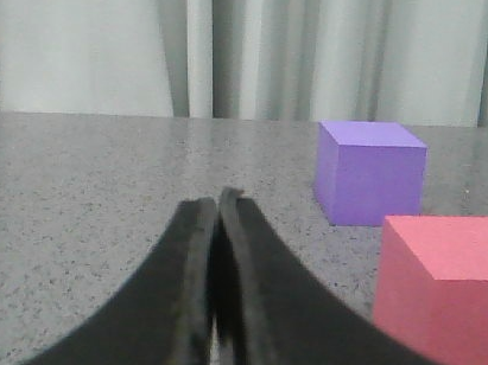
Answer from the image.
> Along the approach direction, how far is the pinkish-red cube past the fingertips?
9.3 cm or so.
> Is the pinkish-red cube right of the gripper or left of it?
For the pinkish-red cube, it's right.
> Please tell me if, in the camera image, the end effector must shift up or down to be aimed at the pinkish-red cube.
Move down in the image.
